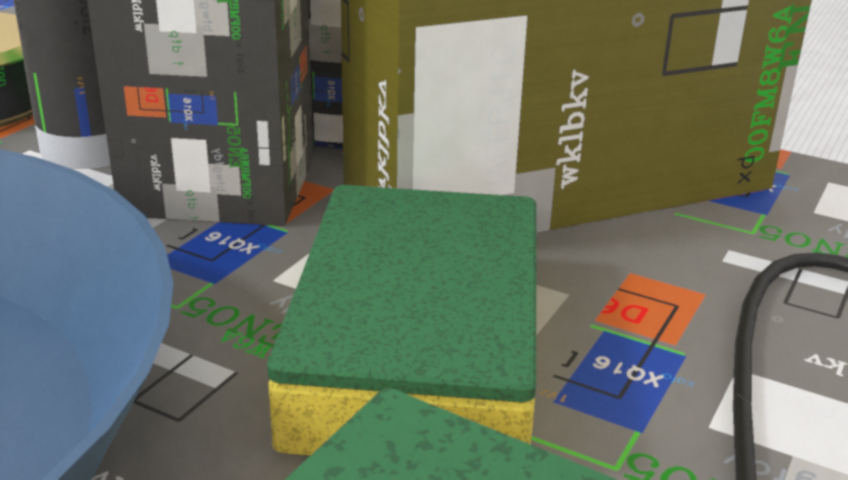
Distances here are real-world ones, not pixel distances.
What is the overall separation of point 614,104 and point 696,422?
135 mm

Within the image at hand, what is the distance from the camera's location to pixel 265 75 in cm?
37.5

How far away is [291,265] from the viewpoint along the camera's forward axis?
38.1 cm

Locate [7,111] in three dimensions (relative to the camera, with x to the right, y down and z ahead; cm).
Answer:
(-19.4, -6.0, 47.9)

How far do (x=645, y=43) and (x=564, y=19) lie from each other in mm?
38

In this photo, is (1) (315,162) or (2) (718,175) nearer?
(2) (718,175)

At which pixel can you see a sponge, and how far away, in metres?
(410, 313), 0.298 metres

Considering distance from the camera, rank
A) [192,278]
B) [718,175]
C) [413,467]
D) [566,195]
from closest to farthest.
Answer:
[413,467] → [192,278] → [566,195] → [718,175]

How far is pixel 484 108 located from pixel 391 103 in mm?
34

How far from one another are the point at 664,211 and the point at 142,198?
21.1 centimetres

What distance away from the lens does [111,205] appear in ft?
1.071

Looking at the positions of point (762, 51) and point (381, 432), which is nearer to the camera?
point (381, 432)

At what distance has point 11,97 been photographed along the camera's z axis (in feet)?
1.568

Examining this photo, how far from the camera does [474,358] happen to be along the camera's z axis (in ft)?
0.918

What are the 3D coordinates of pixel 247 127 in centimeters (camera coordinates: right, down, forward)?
(-6.6, -4.2, 38.6)

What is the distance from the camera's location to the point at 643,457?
0.962 feet

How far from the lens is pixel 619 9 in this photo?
37.1cm

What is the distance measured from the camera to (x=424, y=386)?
27.2 cm
